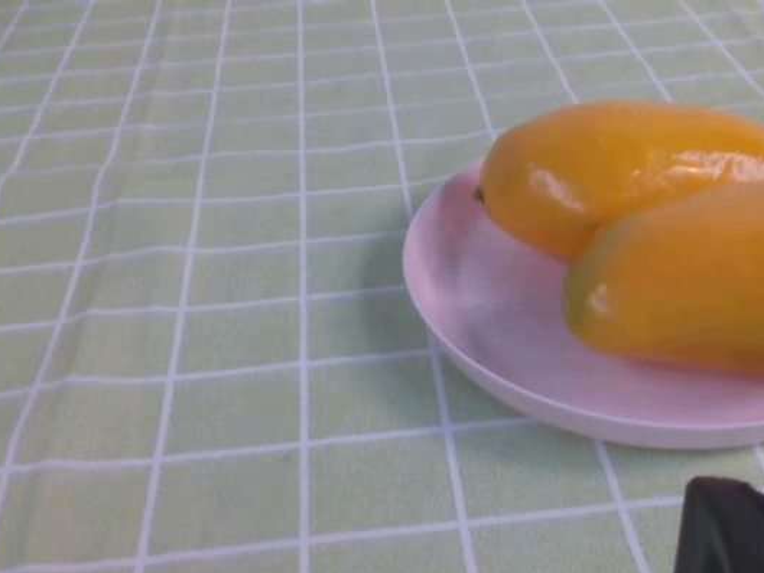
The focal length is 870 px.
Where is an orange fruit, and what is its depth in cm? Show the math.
Location: (584, 165)
Opposite edges: (487, 211), (748, 119)
Apparent size = sqrt((748 - 487)^2 + (211 - 119)^2) = 277 px
Actual size ≈ 10.4 cm
Depth = focal length * actual size / apparent size = 870 * 10.4 / 277 = 32.7 cm
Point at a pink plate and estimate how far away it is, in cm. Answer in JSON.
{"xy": [484, 289], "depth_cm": 34.8}
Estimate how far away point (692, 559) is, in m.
0.108
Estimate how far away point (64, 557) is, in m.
0.266
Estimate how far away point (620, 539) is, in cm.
26.0
